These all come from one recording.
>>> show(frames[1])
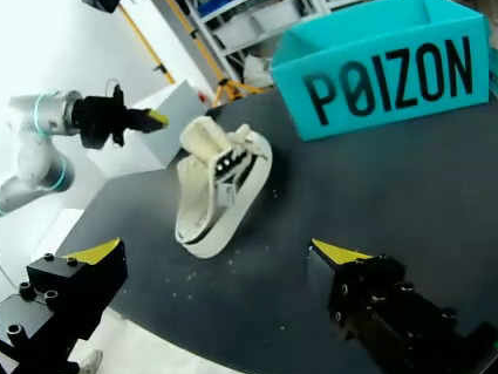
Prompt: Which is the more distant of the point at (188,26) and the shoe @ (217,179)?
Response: the point at (188,26)

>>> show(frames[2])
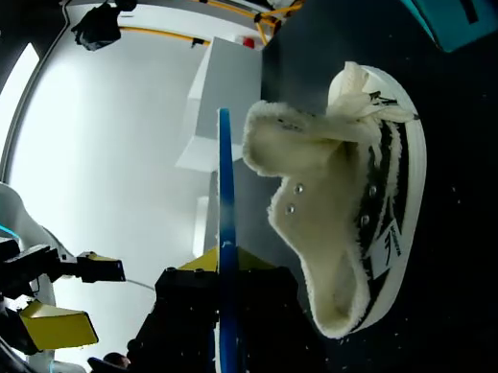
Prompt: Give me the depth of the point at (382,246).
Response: about 11.3 cm

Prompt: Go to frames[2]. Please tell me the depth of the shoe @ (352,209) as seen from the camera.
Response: about 10.0 cm

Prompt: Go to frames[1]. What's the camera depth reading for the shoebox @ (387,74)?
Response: about 31.0 cm

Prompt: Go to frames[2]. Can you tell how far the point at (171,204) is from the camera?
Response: about 151.3 cm

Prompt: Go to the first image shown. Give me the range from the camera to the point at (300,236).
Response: about 32.4 cm

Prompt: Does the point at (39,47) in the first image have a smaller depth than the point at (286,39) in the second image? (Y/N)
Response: N

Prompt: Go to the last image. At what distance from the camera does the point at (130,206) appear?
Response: about 137.2 cm

